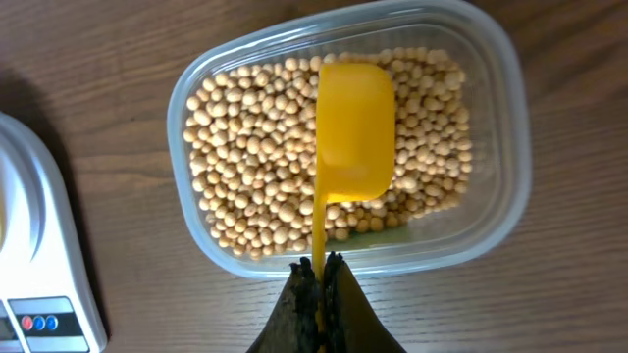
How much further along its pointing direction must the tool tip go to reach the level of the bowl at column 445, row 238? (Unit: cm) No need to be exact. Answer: 5
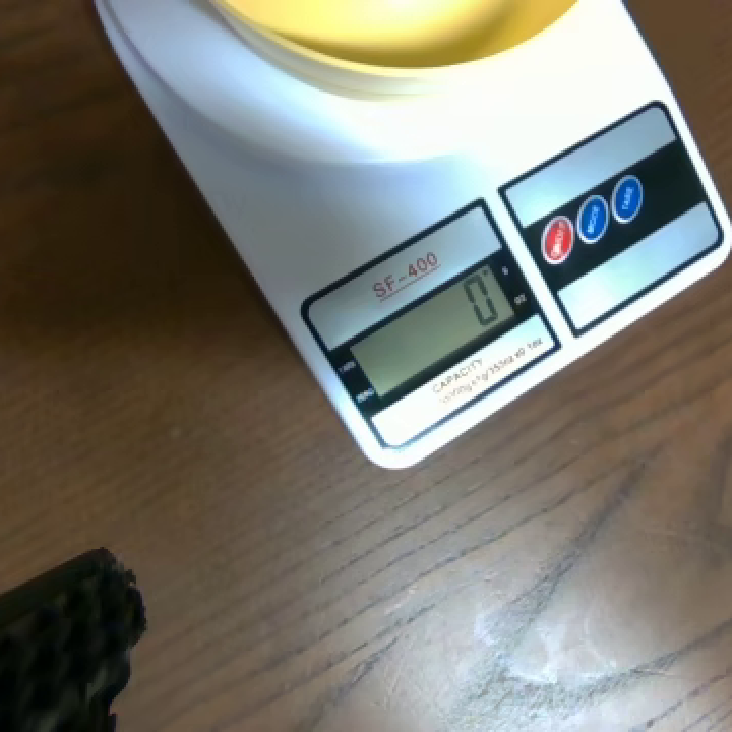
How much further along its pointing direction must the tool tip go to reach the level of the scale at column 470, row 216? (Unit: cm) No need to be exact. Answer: 14
